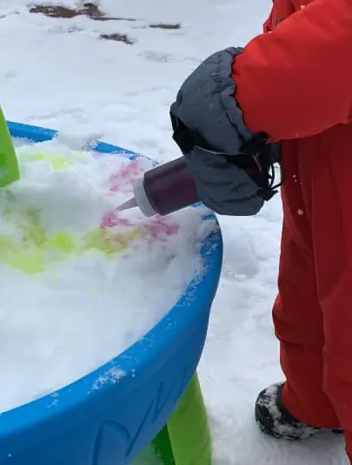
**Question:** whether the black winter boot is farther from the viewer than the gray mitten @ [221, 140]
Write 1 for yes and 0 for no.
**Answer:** 1

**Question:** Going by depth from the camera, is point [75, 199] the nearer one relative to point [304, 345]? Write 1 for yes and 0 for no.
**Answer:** 1

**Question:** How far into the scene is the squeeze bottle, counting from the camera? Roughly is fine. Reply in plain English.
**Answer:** Looking through the camera, the squeeze bottle is about 1.4 metres away.

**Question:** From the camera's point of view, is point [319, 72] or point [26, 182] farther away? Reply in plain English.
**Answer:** Checking point [26, 182] against point [319, 72], the farther from the camera turns out to be point [26, 182].

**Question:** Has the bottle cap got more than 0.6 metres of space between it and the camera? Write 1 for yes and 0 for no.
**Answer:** 1

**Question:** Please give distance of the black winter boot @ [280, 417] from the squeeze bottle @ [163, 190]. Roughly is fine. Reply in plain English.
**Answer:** The Euclidean distance from the black winter boot @ [280, 417] to the squeeze bottle @ [163, 190] measures 0.6 metres.

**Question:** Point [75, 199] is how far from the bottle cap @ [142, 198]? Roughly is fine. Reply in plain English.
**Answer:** From the bottle cap @ [142, 198] to point [75, 199] it is 0.1 metres.

